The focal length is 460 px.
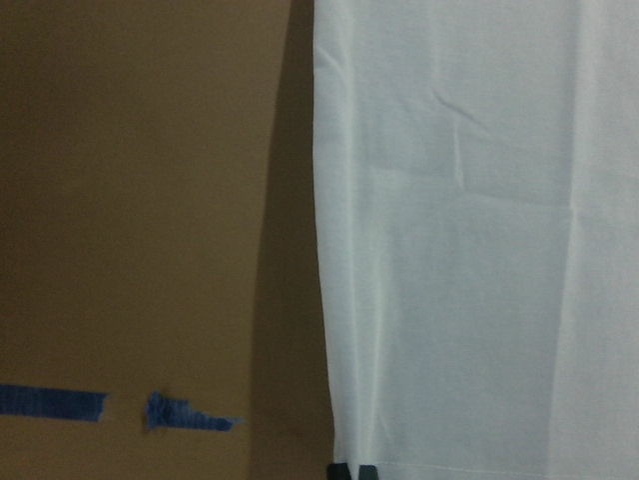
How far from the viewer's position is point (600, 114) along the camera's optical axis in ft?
0.746

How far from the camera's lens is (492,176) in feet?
0.691

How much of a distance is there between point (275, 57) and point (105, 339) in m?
0.129

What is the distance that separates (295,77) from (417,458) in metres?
0.165

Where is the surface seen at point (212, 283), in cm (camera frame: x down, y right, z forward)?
(1.6, -4.1, 17.8)

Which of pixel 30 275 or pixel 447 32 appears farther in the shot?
pixel 447 32

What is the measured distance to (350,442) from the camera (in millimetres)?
161

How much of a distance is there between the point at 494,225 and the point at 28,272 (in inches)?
7.39

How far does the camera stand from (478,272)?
204mm

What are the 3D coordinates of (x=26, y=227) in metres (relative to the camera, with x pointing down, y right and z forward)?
(-0.005, -0.105, 0.165)

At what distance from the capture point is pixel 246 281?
18.1 centimetres

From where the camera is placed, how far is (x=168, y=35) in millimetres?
184

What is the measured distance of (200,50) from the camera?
0.186m

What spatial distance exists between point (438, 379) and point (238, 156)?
124mm

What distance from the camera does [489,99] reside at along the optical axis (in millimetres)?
214

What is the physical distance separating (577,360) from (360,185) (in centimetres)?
12.8

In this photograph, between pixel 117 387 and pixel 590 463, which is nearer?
pixel 117 387

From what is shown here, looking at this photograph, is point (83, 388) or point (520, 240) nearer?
point (83, 388)

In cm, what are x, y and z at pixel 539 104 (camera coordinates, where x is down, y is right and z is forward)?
(-6.5, 10.4, 22.0)

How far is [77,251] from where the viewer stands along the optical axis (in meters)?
0.168

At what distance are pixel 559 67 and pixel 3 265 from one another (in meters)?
0.253
